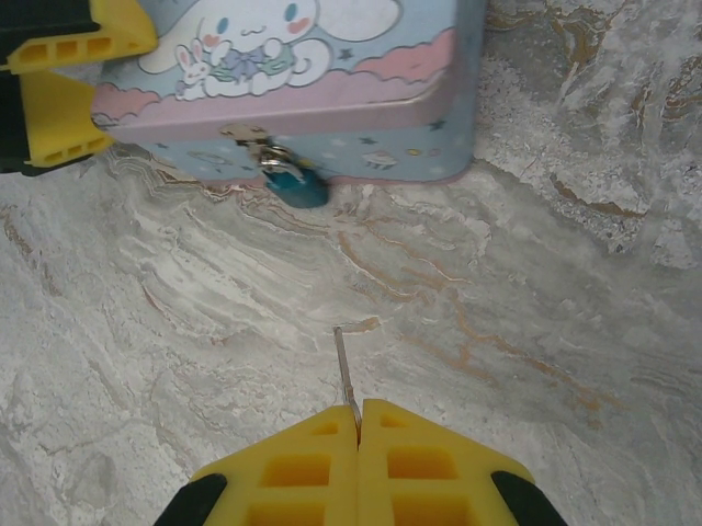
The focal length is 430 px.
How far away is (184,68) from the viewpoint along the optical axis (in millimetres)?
166

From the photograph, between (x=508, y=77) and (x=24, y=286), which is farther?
(x=24, y=286)

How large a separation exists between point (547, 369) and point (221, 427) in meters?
0.16

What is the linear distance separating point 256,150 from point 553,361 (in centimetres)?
15.0

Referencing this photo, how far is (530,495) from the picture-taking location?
57 millimetres

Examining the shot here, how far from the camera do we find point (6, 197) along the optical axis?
1.128 ft

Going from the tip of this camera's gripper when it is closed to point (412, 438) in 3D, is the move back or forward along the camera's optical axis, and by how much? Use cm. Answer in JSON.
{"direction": "back", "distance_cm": 2.0}

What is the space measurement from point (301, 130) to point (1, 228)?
31.6 cm

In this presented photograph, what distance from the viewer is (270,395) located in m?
0.22

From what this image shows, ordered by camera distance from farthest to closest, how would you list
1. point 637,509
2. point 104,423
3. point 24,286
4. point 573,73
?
point 24,286 > point 104,423 > point 573,73 > point 637,509

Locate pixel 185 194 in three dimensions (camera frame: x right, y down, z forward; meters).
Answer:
(-0.106, -0.043, 0.270)

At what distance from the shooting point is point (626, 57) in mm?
189

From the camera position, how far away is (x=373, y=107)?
132 mm

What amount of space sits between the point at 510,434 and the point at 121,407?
215 mm

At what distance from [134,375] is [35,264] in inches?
5.30

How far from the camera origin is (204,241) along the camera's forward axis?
0.26m

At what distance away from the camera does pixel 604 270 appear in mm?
173

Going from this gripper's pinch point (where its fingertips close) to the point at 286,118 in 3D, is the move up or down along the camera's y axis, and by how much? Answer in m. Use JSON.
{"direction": "up", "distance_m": 0.085}

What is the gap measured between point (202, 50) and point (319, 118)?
6.1 centimetres

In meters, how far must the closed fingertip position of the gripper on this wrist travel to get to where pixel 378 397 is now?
0.11

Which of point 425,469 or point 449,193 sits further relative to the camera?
point 449,193

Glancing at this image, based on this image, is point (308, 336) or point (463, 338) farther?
point (308, 336)

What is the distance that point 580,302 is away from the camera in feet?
0.57

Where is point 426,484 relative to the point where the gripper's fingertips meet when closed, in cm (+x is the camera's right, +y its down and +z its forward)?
(0.9, -0.4, -3.3)

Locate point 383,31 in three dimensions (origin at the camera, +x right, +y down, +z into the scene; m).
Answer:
(0.009, -0.072, 0.132)

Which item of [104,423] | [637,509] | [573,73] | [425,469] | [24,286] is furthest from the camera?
[24,286]

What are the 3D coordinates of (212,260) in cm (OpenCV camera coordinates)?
(-8.2, -0.1, 25.0)
